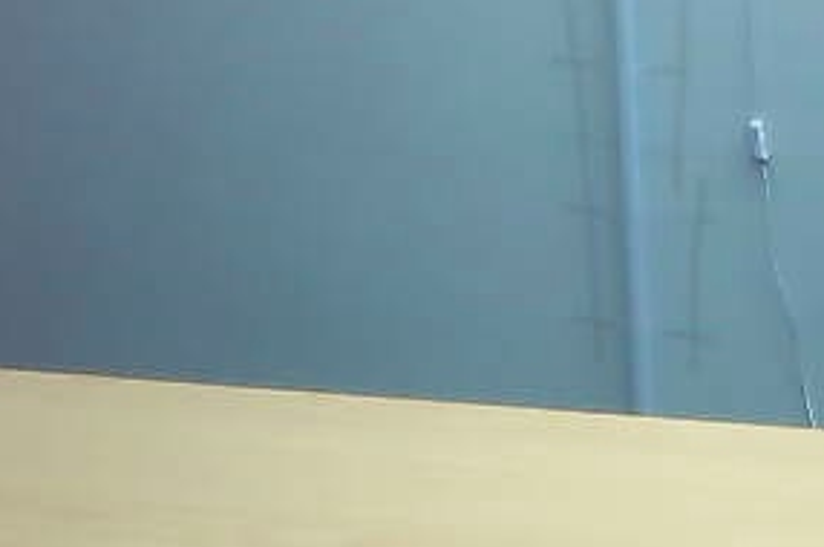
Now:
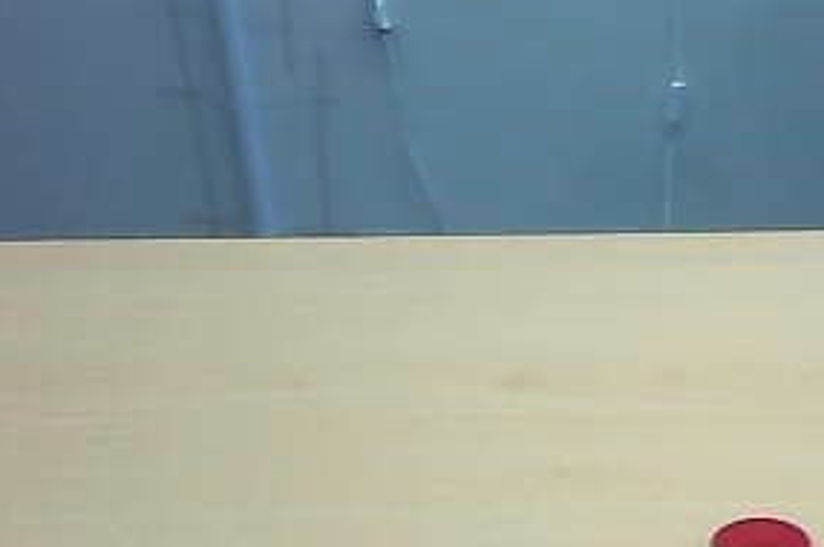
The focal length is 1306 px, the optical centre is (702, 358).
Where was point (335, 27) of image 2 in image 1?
[719, 156]
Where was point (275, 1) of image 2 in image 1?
[669, 131]
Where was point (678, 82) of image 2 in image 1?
out of view
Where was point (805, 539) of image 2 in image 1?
out of view
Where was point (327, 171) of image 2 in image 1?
[698, 283]
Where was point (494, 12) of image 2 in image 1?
out of view
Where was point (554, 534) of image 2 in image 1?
out of view
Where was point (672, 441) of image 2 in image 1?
out of view
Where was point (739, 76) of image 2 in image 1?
out of view
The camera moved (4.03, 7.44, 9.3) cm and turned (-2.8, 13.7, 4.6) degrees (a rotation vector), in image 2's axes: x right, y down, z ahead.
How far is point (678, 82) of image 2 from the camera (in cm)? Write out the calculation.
In image 1: out of view, so can't triangulate
Estimated depth ≈ 188.7 cm
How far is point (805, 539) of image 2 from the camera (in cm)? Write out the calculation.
In image 1: out of view, so can't triangulate
Estimated depth ≈ 42.3 cm
